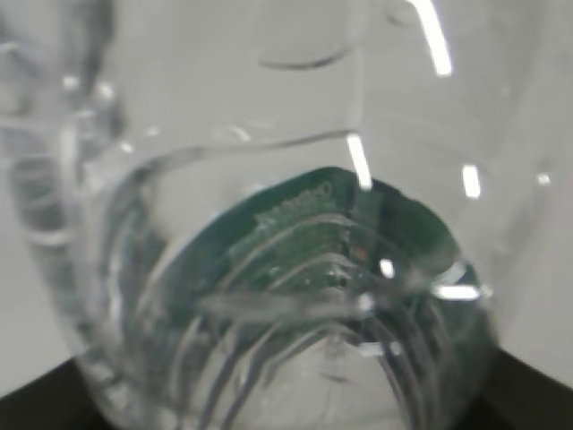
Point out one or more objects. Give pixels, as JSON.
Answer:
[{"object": "bottle", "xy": [224, 179]}]

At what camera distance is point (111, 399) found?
7.0cm

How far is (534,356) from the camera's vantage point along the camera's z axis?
0.305 meters

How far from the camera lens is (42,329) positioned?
0.332m

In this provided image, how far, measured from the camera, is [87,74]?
30.3cm

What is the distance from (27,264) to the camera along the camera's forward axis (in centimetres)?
30.7

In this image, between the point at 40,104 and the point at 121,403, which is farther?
the point at 40,104

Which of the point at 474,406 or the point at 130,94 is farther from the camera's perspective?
the point at 130,94

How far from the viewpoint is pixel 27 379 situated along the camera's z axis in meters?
0.329

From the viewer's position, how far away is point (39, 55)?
0.292 meters

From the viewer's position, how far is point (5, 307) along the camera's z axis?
0.301 meters

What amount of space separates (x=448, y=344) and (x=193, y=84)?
26.6cm

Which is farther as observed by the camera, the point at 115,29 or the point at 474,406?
the point at 115,29

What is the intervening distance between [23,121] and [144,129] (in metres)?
0.075

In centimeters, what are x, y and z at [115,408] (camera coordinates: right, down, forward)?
(-2.7, 3.3, 7.0)

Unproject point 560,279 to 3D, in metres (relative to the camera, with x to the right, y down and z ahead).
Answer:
(0.191, 0.056, 0.312)

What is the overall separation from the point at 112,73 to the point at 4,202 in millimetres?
109
